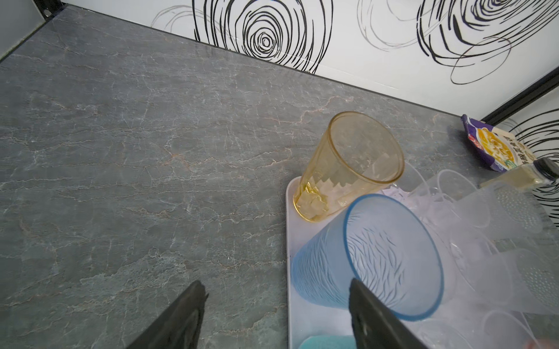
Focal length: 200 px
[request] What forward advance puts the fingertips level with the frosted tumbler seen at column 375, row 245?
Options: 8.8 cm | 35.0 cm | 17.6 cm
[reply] 8.8 cm
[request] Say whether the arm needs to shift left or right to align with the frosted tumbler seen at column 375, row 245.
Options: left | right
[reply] right
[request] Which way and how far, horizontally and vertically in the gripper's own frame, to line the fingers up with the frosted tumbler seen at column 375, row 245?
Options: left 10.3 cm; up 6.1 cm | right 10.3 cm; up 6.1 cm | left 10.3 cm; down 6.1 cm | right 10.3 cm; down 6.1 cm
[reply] right 10.3 cm; down 6.1 cm
